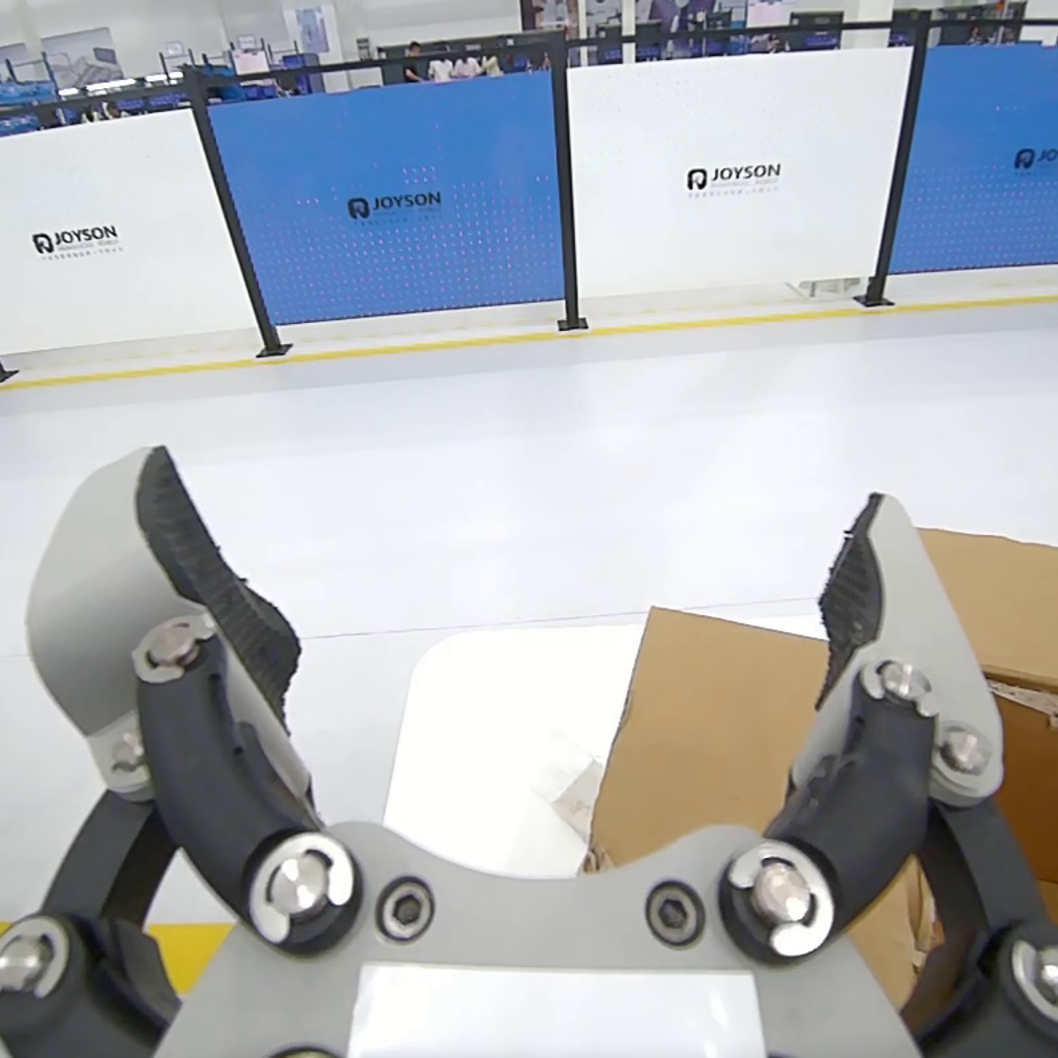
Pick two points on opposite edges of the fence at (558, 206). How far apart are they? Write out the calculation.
Physical span ≈ 112.3 cm
Opposite edges: (546, 39), (567, 328)
Span in the image = √((567 - 546)² + (328 - 39)²) = 290 px
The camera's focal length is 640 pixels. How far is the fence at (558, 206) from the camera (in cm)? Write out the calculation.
Depth = focal length × physical span / span in the image = 640 × 112.3 / 290 = 247.8 cm
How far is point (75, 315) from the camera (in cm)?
277.1
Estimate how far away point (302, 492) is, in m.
1.898
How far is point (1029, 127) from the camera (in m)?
2.527
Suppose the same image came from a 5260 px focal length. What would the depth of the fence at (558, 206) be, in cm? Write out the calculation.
Depth = focal length × physical span / span in the image = 5260 × 112.3 / 290 = 2036.9 cm
